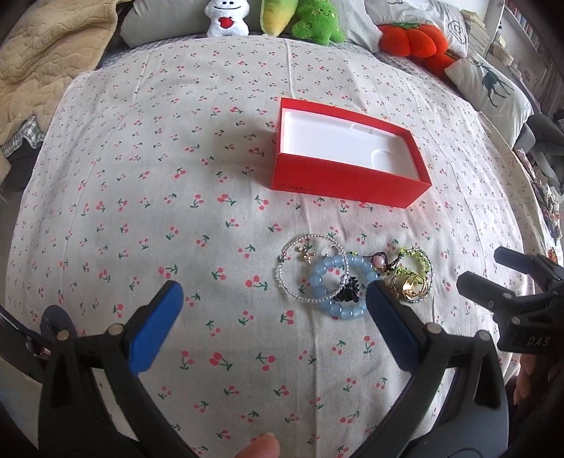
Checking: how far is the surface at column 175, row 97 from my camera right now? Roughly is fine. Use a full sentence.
The surface at column 175, row 97 appears at a camera distance of 29 centimetres.
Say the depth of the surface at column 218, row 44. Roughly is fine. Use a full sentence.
The surface at column 218, row 44 sits 32 centimetres from the camera.
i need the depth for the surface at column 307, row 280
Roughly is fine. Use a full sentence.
The surface at column 307, row 280 is at a depth of 19 centimetres.
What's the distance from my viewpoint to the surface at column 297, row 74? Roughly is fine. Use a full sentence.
From where the picture was taken, the surface at column 297, row 74 is about 33 centimetres away.
